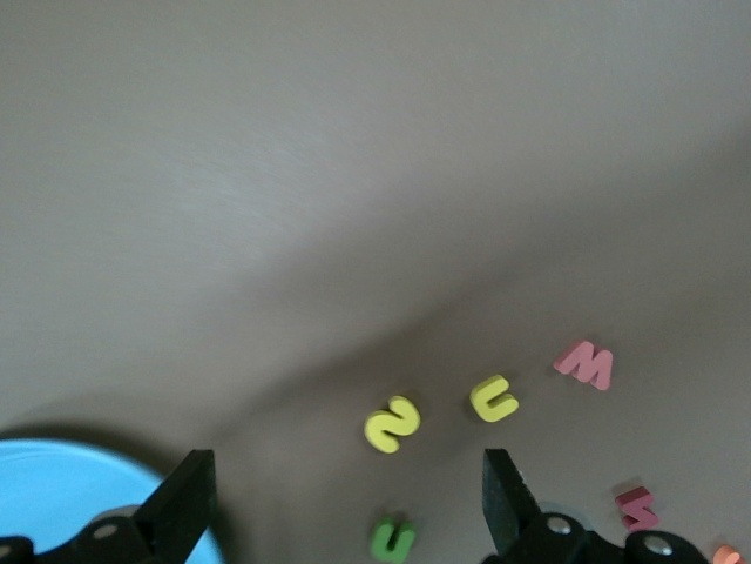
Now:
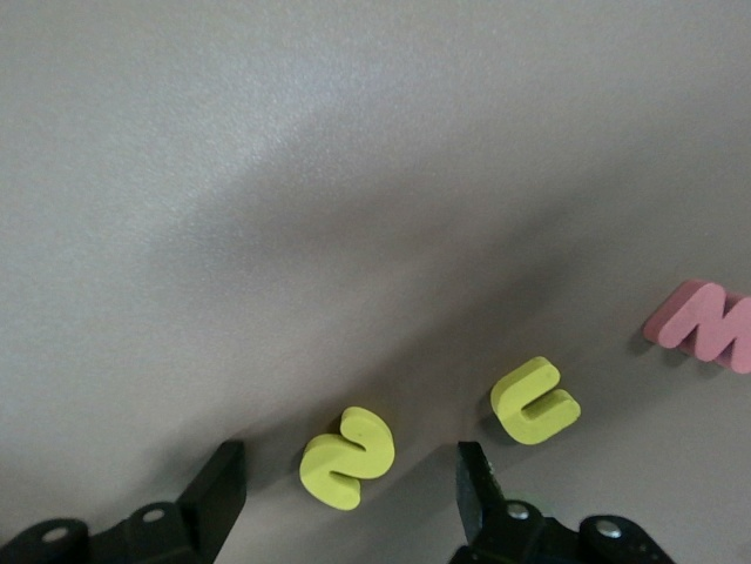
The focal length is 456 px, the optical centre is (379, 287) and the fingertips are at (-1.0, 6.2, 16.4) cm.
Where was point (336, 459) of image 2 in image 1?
[386, 423]
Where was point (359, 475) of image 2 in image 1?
[399, 433]
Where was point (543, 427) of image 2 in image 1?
[498, 412]
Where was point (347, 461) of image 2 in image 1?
[393, 425]
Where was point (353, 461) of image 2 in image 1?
[396, 425]
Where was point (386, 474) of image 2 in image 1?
[413, 432]
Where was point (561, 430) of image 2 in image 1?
[507, 415]
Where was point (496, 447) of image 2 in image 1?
[472, 423]
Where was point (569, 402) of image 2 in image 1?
[512, 400]
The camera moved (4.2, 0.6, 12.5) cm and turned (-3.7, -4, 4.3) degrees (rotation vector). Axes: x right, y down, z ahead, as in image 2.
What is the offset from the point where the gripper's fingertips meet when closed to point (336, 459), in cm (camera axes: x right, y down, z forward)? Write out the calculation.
Same point in image 1: (386, 423)
Lens distortion: small
Without the rotation = (386, 423) rotated by (3.7, 4, -4.3) degrees = (426, 390)
Shift in x = 426 − 336 = 90 px
Pixels from centre = 426 − 379 = 47 px
Depth = (focal length × move right − pixels from centre × move ahead) / shift = (456 × 4.2 − 47 × 12.5) / 90 = (1915.2 − 587.5) / 90 = 1327.7 / 90 = 14.8 cm
Right of the camera = (x − centre x) × depth / focal length = (336 − 379) × 14.8 / 456 = -1.4 cm
Down from the camera = (y − centre y) × depth / focal length = (459 − 287) × 14.8 / 456 = 5.6 cm
Offset = (right, down, depth) − fingertips = (-1.4, 5.6, 14.8) − (-1.0, 6.2, 16.4) = (-0.4, -0.6, -1.6) cm
Between the fingers? yes
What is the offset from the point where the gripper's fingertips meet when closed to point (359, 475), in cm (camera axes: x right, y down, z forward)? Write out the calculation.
Same point in image 1: (399, 433)
Lens distortion: small
Without the rotation = (399, 433) rotated by (3.7, 4, -4.3) degrees = (440, 399)
Shift in x = 440 − 359 = 81 px
Pixels from centre = 440 − 379 = 61 px
Depth = (focal length × move right − pixels from centre × move ahead) / shift = (456 × 4.2 − 61 × 12.5) / 81 = (1915.2 − 762.5) / 81 = 1152.7 / 81 = 14.2 cm
Right of the camera = (x − centre x) × depth / focal length = (359 − 379) × 14.2 / 456 = -0.6 cm
Down from the camera = (y − centre y) × depth / focal length = (475 − 287) × 14.2 / 456 = 5.9 cm
Offset = (right, down, depth) − fingertips = (-0.6, 5.9, 14.2) − (-1.0, 6.2, 16.4) = (0.4, -0.3, -2.2) cm
Between the fingers? yes
